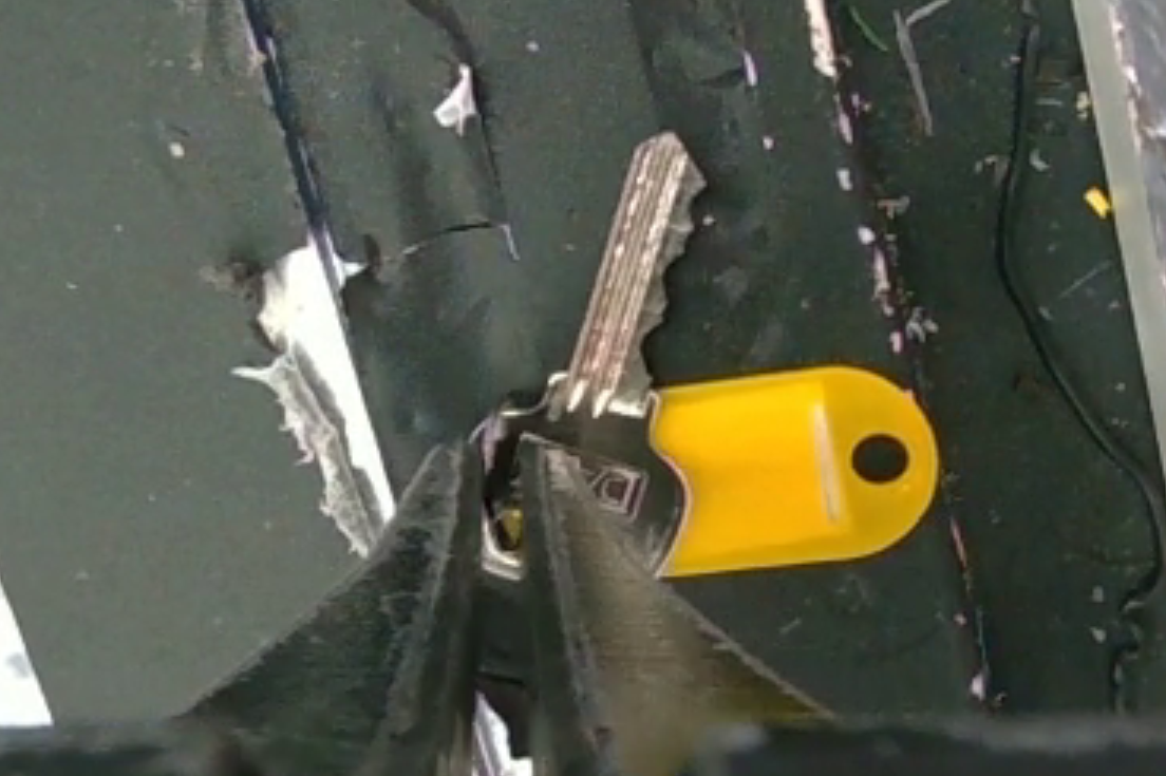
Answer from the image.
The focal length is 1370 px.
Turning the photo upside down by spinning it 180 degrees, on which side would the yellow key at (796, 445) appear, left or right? Left.
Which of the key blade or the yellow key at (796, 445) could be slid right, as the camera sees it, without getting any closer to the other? The yellow key.
